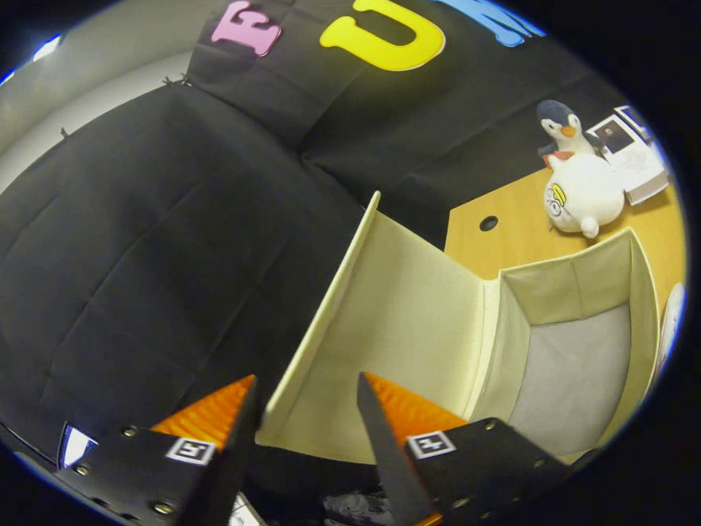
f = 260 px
**Pick the farther one: the spot at pixel <210, 363> or the spot at pixel <286, 221>. Answer in a sentence.**
Seen from the camera, of the spot at pixel <210, 363> and the spot at pixel <286, 221> the further one is the spot at pixel <286, 221>.

**Pick the farther one: the spot at pixel <497, 233> or the spot at pixel <138, 333>. Answer in a sentence.**
Seen from the camera, of the spot at pixel <497, 233> and the spot at pixel <138, 333> the further one is the spot at pixel <497, 233>.

**Pick the farther one: the spot at pixel <119, 414> or the spot at pixel <327, 257>. Answer in a sentence.**
Seen from the camera, of the spot at pixel <119, 414> and the spot at pixel <327, 257> the further one is the spot at pixel <327, 257>.

